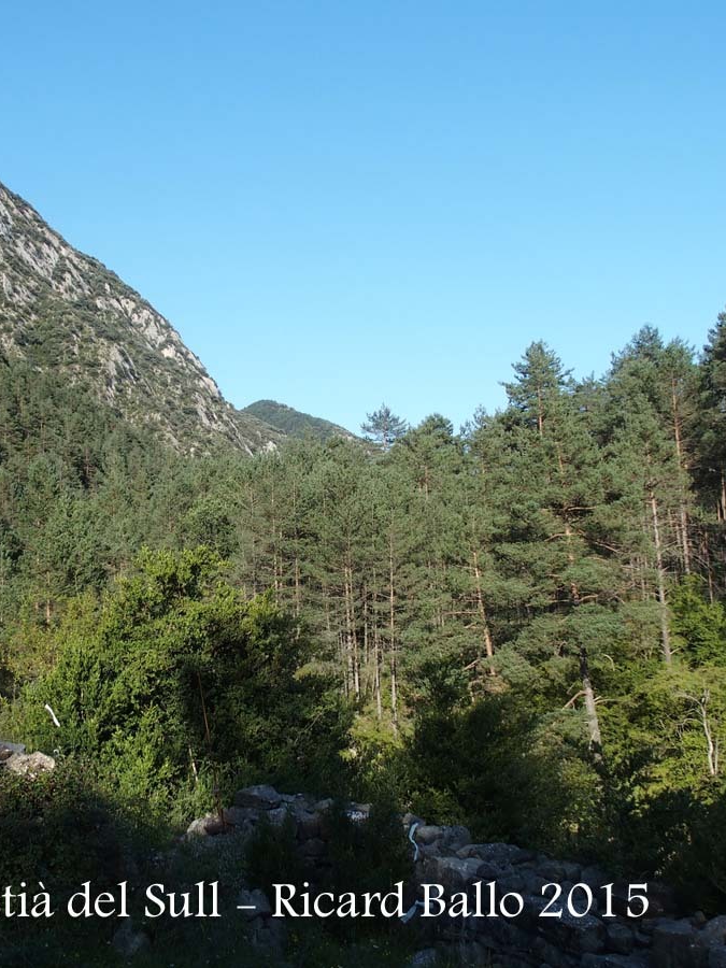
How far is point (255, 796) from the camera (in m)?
7.628
